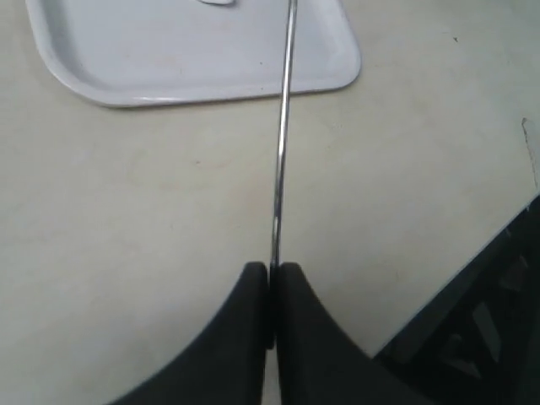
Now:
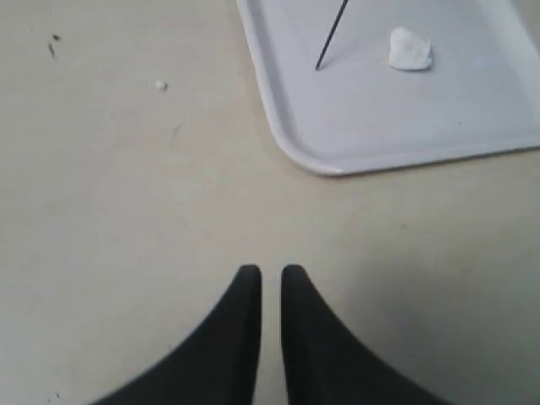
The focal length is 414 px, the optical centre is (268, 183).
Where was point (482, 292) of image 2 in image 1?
[268, 223]
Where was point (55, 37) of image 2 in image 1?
out of view
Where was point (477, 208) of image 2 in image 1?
[271, 146]
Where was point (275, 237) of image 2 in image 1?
[43, 176]
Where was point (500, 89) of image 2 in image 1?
[302, 31]
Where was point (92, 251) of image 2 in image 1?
out of view
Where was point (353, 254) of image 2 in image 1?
[140, 192]
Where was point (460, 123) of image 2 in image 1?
[261, 62]
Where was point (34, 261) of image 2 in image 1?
out of view
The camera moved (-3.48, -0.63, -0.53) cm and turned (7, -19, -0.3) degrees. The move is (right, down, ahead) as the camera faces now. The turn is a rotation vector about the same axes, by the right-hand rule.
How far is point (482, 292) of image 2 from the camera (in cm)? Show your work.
Same point in image 1: (268, 223)
Lens distortion: small
With the camera's turn undone = (268, 223) rotated by (-7, 19, 0.3) degrees = (412, 280)
Parallax in x = 412 - 482 = -70 px
Pixels from centre = 412 - 268 = 144 px
Depth = (focal length * move right - pixels from centre * move ahead) / parallax = (414 * (-3.48) - 144 * (-0.53)) / (-70) = (-1440.72 - (-76.32)) / (-70) = -1364.4 / (-70) = 19.5 cm
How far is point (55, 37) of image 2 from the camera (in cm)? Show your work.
Same point in image 1: out of view, so can't triangulate
Estimated depth ≈ 21.8 cm
